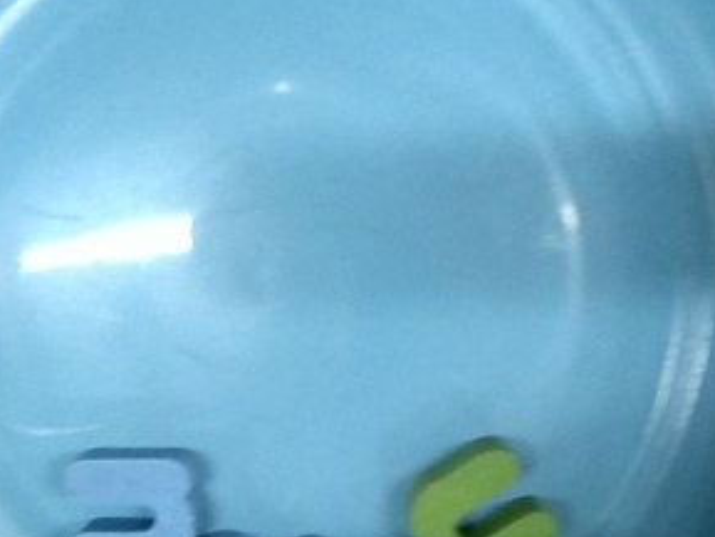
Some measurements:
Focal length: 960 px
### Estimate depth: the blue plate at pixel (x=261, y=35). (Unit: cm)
17.9 cm

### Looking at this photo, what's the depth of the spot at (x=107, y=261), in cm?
18.1 cm

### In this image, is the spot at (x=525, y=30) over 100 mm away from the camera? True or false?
true

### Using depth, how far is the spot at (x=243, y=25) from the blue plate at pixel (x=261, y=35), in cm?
0.4 cm

